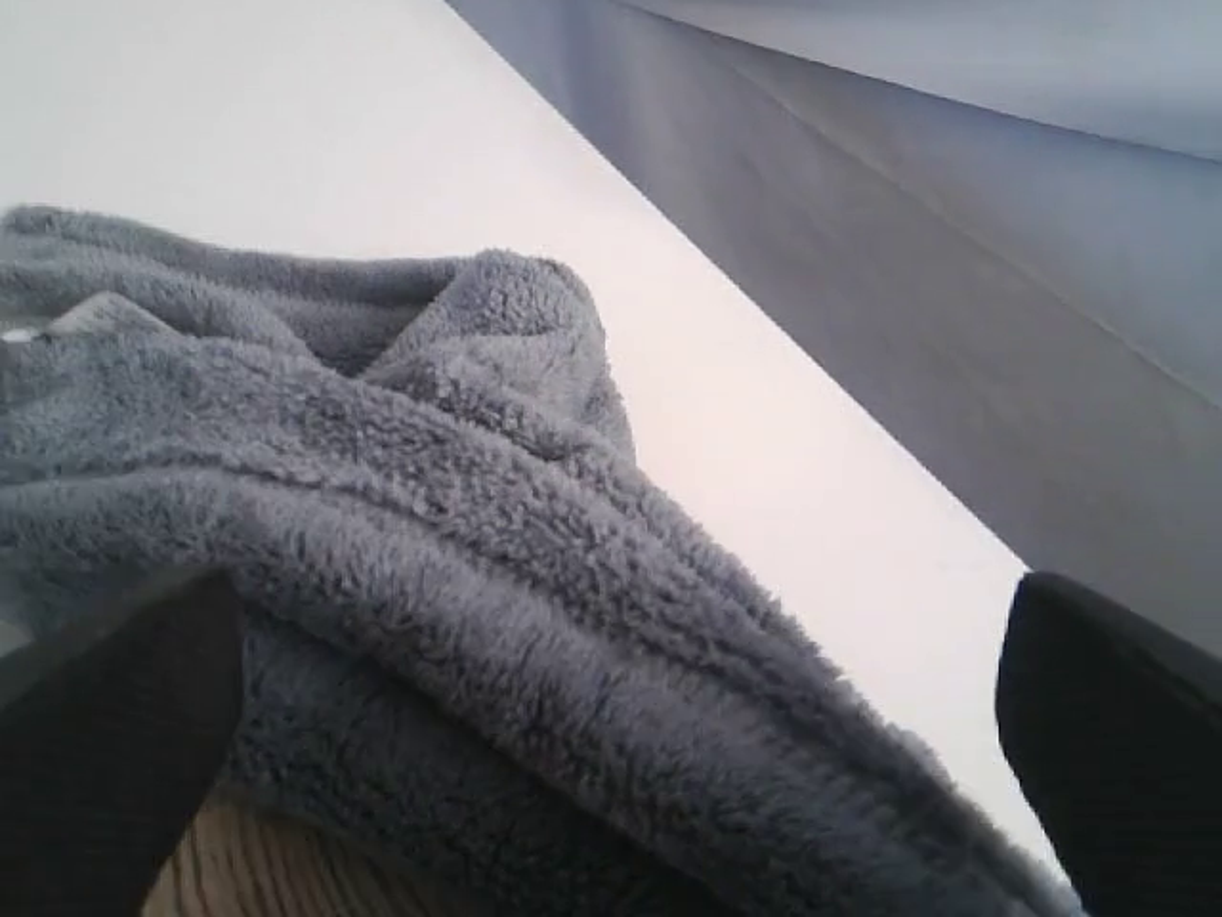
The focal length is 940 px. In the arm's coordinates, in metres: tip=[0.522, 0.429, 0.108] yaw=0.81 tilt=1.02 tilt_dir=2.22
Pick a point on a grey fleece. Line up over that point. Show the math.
Grey fleece: at (520, 682)
Going straight down, the gripper lands at: (602, 708)
Error right in the picture ~ -0.011 m
Error up in the picture ~ 0.004 m
Picture right, in the arm's axes = (cos(yaw), sin(yaw)) = (cos(0.81), sin(0.81)) = (0.689, 0.724)
Picture up, in the arm's axes = (-sin(yaw), cos(yaw)) = (-0.724, 0.689)
Move = error right * picture right + error up * picture up = -0.011 * (0.689, 0.724) + 0.004 * (-0.724, 0.689) = (-0.010, -0.005) m
Target = tip + move = (0.522, 0.429) + (-0.010, -0.005) = (0.512, 0.424) m
Length of the move = sqrt((-0.010)**2 + (-0.005)**2) = 0.011 m
Already lined up (within 0.02 m)? 0.011 < 0.02, so yes
